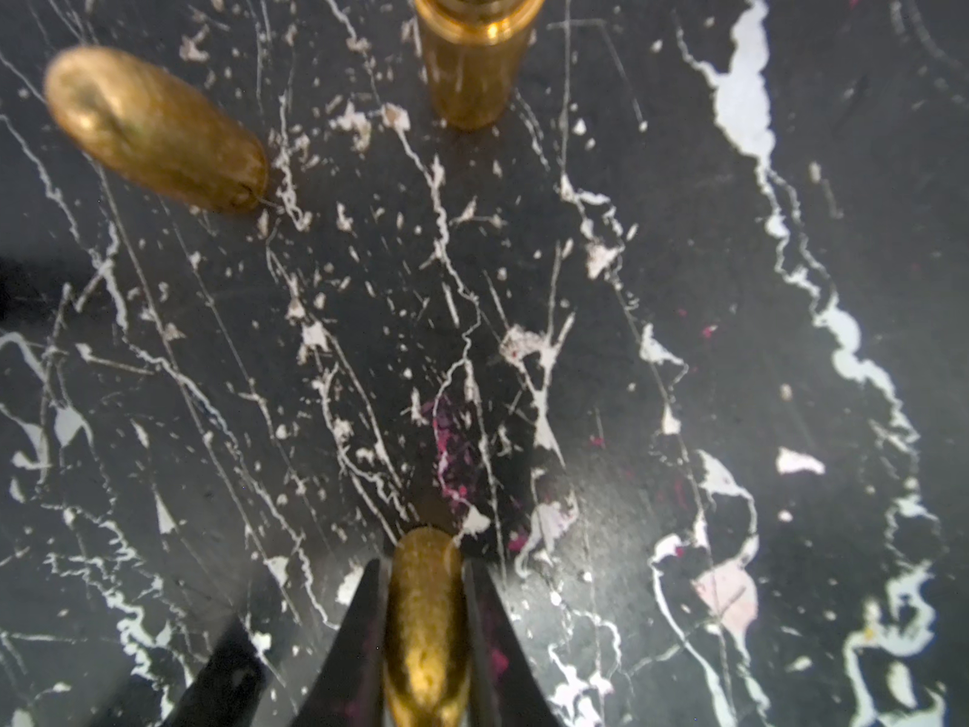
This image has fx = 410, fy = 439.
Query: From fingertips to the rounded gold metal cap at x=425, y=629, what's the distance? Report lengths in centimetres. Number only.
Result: 2.1
